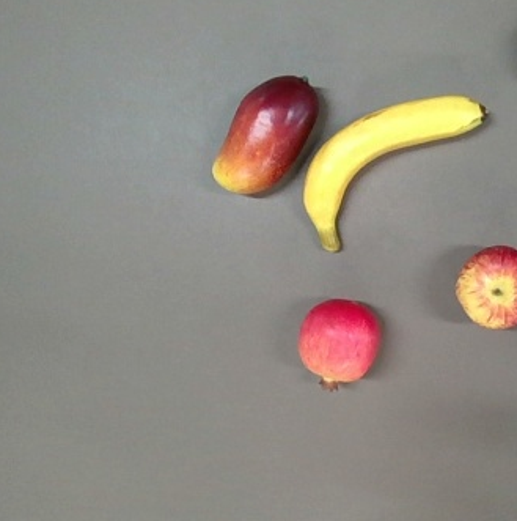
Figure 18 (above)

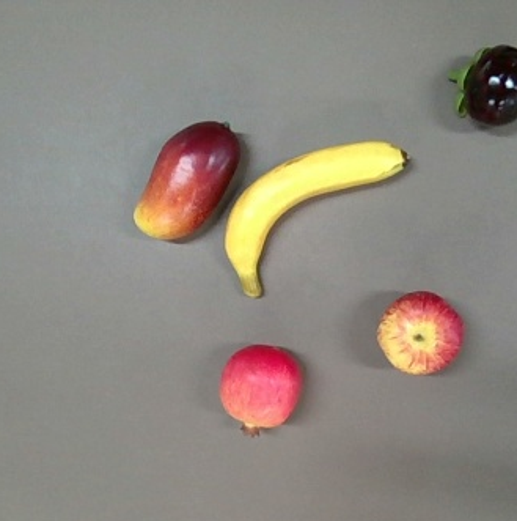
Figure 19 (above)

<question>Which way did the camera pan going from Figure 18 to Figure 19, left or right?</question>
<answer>right</answer>
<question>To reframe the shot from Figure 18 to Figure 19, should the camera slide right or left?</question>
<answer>right</answer>
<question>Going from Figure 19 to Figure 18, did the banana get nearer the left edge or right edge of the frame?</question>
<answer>right edge</answer>
